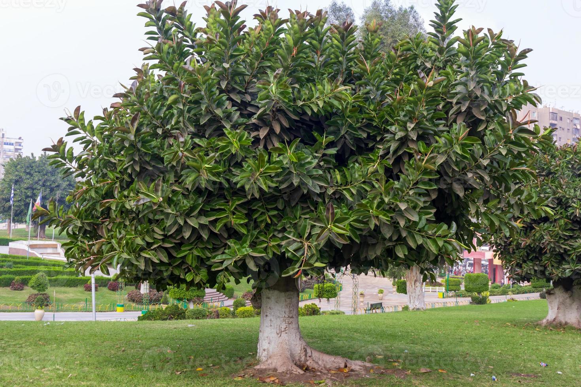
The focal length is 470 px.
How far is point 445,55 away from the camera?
27.6 ft

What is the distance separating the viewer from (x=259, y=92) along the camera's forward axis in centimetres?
752

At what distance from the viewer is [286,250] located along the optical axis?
697cm

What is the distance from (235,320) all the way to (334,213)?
1549 cm

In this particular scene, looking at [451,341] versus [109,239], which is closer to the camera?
[109,239]

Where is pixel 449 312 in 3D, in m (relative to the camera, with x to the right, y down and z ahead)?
(9.08, 6.78, 26.84)

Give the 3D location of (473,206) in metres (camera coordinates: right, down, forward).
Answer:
(2.86, 0.20, 7.38)

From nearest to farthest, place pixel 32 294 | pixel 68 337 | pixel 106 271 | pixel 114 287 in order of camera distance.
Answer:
pixel 106 271, pixel 68 337, pixel 32 294, pixel 114 287

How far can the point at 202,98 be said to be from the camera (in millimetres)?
7324

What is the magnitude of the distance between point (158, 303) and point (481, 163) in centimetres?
3598

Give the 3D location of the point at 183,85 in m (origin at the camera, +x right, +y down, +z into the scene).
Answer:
(-1.66, -1.67, 7.30)

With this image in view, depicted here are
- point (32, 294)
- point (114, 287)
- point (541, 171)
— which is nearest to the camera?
point (541, 171)

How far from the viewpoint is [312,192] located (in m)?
7.26

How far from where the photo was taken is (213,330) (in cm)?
1562

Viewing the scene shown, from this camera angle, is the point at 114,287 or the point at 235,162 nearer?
the point at 235,162

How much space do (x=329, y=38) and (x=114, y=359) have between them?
7.74m

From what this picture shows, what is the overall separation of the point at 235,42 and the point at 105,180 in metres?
3.16

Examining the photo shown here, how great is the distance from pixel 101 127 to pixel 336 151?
4.28m

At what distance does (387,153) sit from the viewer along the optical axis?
25.8 ft

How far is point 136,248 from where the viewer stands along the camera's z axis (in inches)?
276

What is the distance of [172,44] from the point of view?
773 cm

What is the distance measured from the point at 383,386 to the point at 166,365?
4.22 meters

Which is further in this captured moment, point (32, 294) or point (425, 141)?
point (32, 294)
